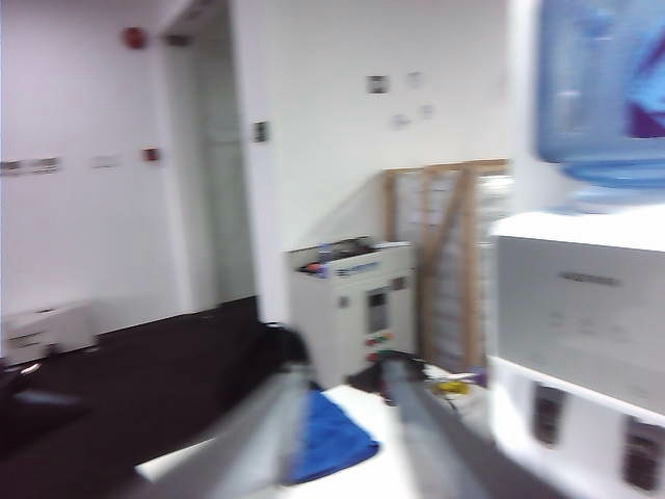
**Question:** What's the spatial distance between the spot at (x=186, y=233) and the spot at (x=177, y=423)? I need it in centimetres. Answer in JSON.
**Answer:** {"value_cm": 210.7}

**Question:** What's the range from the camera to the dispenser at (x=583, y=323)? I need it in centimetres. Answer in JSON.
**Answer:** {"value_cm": 47.3}

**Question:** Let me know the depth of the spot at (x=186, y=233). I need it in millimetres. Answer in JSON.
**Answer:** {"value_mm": 4215}

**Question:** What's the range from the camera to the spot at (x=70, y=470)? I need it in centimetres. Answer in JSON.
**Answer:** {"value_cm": 212.0}

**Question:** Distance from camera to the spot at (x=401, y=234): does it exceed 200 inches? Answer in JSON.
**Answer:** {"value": false}

